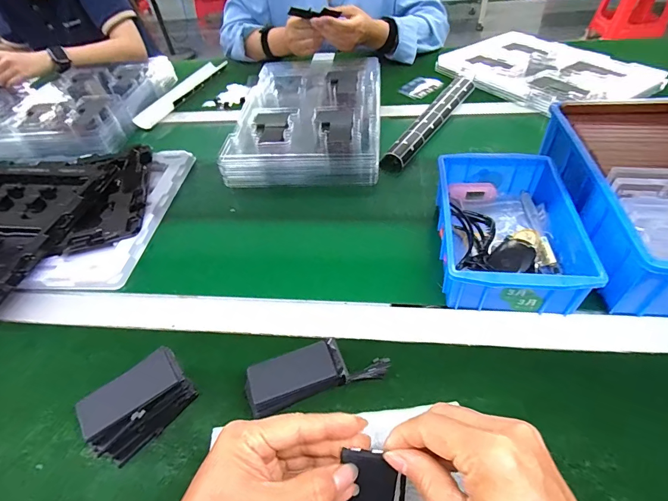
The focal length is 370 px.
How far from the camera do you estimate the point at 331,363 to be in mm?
324

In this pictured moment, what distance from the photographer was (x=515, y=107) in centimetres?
66.9

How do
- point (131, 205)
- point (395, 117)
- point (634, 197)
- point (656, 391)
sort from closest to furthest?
point (656, 391) → point (634, 197) → point (131, 205) → point (395, 117)

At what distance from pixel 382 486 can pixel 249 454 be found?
0.11 m

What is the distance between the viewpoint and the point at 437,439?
0.653ft

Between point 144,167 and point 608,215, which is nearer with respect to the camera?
point 608,215

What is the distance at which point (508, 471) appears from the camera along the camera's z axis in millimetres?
173

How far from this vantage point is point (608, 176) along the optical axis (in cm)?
38.4

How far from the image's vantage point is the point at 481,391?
0.33m

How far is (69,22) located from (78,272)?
957 mm

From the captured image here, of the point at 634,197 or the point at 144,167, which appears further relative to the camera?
the point at 144,167

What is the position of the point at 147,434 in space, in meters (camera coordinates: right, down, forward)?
(-0.156, 0.154, 0.310)

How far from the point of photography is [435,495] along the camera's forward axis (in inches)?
7.84

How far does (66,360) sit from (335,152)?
0.42m

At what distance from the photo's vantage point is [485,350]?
34.6 cm

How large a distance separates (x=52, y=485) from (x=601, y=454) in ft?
1.42

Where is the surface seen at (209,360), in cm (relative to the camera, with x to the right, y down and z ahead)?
(-12.2, 10.8, 36.4)

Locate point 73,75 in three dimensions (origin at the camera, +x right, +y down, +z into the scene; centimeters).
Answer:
(-58.0, -38.9, 82.8)

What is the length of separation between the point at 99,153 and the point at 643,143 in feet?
2.55

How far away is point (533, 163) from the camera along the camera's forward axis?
1.489 ft

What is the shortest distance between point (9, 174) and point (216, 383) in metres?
0.51

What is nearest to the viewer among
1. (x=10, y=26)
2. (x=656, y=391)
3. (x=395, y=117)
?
(x=656, y=391)

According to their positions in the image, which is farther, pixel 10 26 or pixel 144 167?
pixel 10 26
